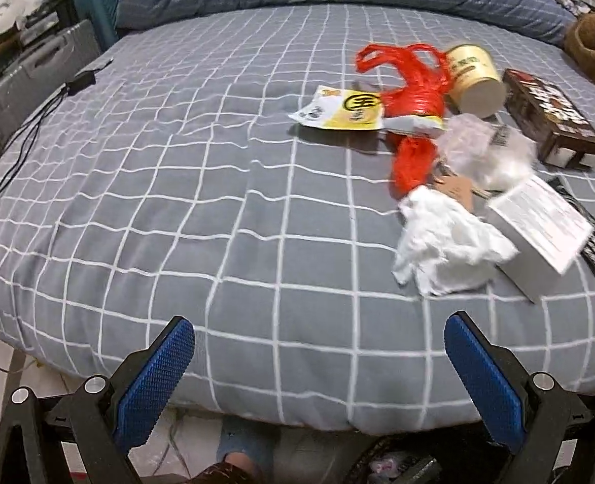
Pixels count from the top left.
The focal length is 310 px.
Input: which one closer to camera, the surface at column 262, row 357 or the bed located at column 199, row 216? Tell me briefly.
Output: The surface at column 262, row 357 is nearer the lens.
Input: From the camera, how far is the surface at column 266, row 81? Tell me briefly.
Output: It's about 37.9 cm away.
Input: closer to camera: the surface at column 138, row 413 or the surface at column 344, row 107? Tell me briefly.
Output: The surface at column 138, row 413 is closest.
